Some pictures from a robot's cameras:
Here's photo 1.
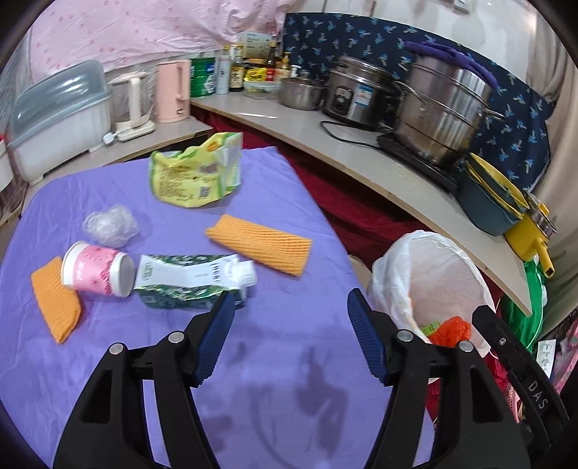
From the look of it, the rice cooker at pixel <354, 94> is 63.3 centimetres from the camera.
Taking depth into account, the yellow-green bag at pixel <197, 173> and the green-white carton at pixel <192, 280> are 18.6 centimetres apart.
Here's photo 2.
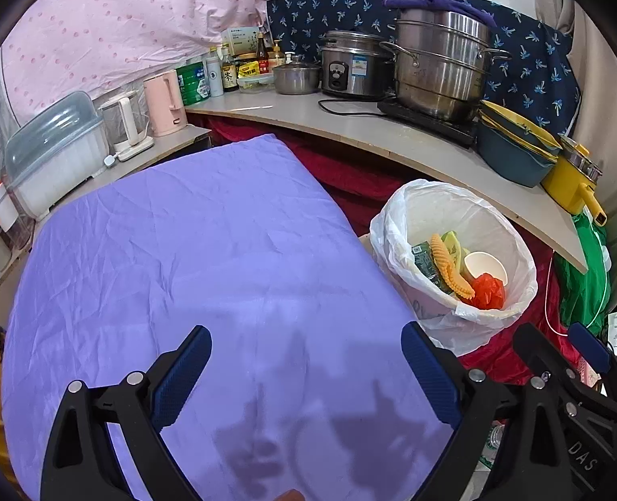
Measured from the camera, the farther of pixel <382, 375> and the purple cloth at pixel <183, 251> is the purple cloth at pixel <183, 251>.
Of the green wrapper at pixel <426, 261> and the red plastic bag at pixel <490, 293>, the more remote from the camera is the green wrapper.
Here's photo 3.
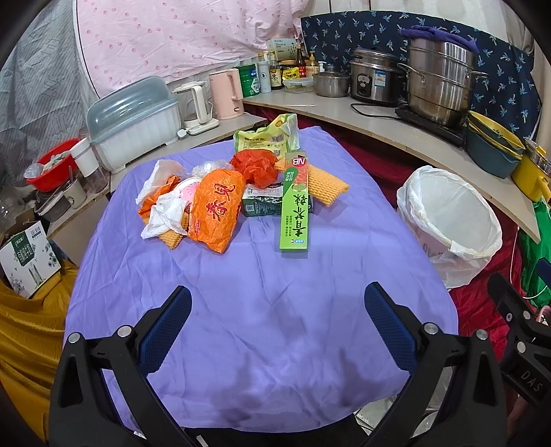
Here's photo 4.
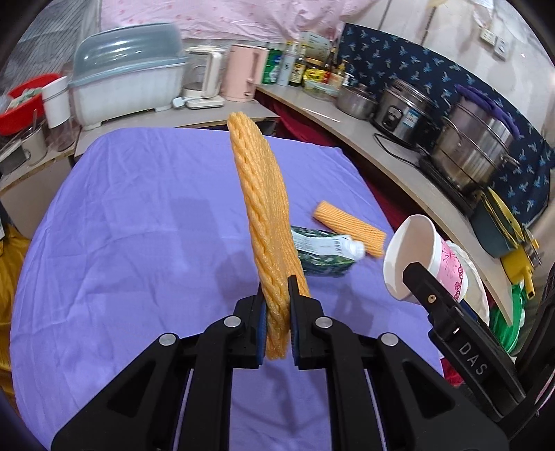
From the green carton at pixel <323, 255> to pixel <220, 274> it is 13.1 centimetres.
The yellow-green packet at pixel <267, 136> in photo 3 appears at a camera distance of 46.8 centimetres.
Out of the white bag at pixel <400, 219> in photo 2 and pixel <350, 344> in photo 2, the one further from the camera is the white bag at pixel <400, 219> in photo 2.
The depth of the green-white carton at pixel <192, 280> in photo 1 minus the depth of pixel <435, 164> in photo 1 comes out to -31.1 centimetres.
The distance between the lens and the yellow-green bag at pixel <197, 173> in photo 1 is 32.2 centimetres.
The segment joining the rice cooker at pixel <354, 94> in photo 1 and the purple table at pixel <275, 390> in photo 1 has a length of 81.7 centimetres.
